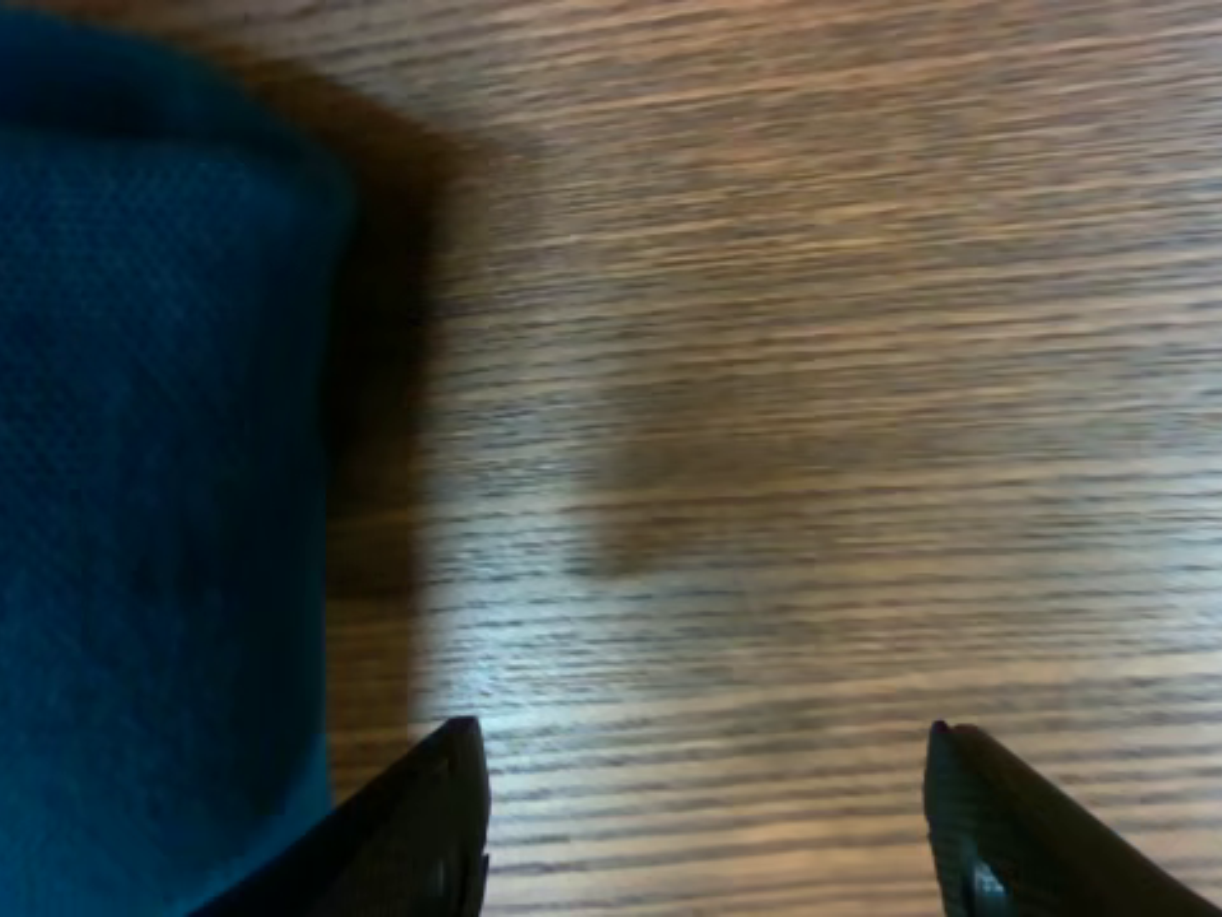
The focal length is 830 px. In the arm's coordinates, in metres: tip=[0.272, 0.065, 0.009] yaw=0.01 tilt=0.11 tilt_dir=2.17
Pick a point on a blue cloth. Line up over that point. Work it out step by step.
Blue cloth: pixel (136, 207)
Going straight down, the gripper lands at: (735, 653)
Offset right in the image ≈ -0.056 m
Offset up in the image ≈ 0.061 m
Image right, in the arm's axes = (cos(yaw), sin(yaw)) = (cos(0.01), sin(0.01)) = (1.000, 0.010)
Image up, in the arm's axes = (-sin(yaw), cos(yaw)) = (-0.010, 1.000)
Move = offset right × image right + offset up × image up = -0.056 × (1.000, 0.010) + 0.061 × (-0.010, 1.000) = (-0.057, 0.060) m
Goal = tip + move = (0.272, 0.065) + (-0.057, 0.060) = (0.215, 0.125) m
Length of the move = √((-0.057)² + 0.060²) = 0.083 m
Lined up before moving (within 0.02 m)? 0.083 ≥ 0.02, so no
